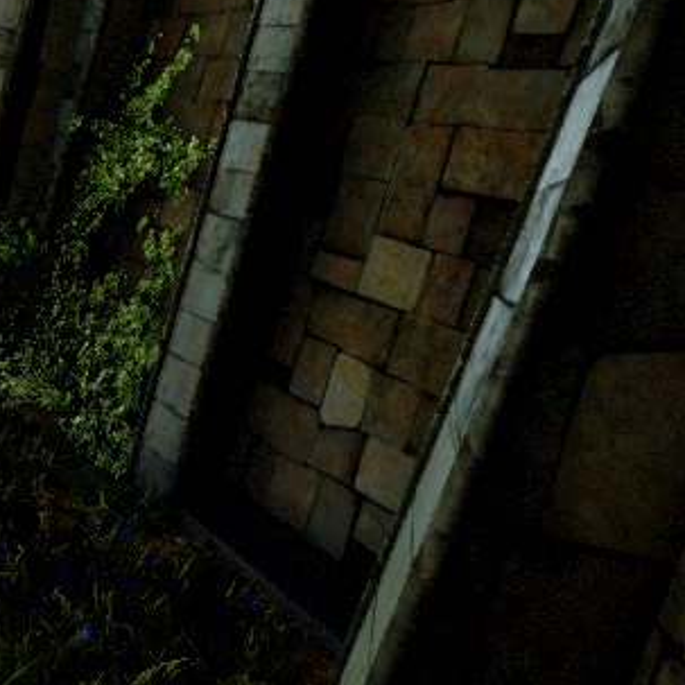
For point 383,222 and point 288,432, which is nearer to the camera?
point 383,222

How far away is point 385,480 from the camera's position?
4779 mm

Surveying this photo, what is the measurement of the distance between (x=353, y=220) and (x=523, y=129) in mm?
1505

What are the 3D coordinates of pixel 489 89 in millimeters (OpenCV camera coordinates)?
(979, -1670, 4625)

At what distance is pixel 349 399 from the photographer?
5.14 meters

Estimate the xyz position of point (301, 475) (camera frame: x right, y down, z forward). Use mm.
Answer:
(-265, 962, 5376)

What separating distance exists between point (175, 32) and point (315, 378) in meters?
4.59

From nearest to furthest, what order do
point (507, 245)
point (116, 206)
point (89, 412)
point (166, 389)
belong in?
point (507, 245)
point (166, 389)
point (89, 412)
point (116, 206)

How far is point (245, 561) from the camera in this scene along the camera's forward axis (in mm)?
5183

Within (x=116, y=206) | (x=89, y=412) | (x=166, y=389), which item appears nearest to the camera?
(x=166, y=389)

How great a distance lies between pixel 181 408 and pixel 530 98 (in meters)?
3.42

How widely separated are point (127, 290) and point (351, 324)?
132 inches

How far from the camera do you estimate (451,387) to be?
8.74 feet

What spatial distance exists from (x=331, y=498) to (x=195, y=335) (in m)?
1.68

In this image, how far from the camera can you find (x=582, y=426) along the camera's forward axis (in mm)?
1896

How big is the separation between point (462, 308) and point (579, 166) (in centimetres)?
282

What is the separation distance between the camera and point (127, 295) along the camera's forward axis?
25.3ft

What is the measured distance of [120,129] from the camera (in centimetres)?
778

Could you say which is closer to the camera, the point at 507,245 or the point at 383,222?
the point at 507,245

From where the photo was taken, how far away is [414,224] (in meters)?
4.93

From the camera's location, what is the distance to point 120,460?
6.32 m

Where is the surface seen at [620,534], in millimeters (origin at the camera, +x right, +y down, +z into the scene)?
(777, 531, 1939)

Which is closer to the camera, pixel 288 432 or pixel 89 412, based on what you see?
pixel 288 432
